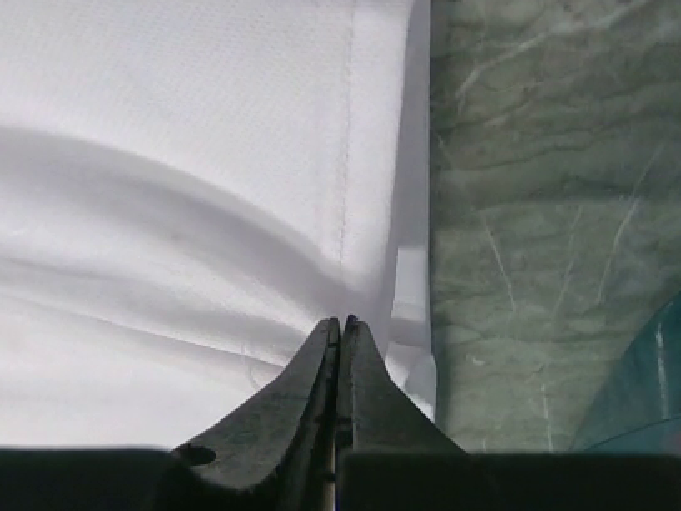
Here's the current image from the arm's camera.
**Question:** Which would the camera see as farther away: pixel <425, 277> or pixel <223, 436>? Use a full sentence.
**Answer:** Given pixel <425, 277> and pixel <223, 436>, the farther one from the lens is pixel <425, 277>.

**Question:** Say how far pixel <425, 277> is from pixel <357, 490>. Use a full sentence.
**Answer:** The direct distance between pixel <425, 277> and pixel <357, 490> works out to 6.0 inches.

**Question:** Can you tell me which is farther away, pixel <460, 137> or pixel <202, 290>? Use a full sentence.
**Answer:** Of pixel <460, 137> and pixel <202, 290>, the one with the larger depth is pixel <202, 290>.

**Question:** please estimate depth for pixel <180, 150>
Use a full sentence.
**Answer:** The distance from the camera to pixel <180, 150> comes out to 6.8 inches.

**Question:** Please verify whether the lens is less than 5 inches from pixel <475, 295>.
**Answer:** no

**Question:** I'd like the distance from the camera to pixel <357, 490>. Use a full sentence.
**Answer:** The photo places pixel <357, 490> at a depth of 1.3 inches.

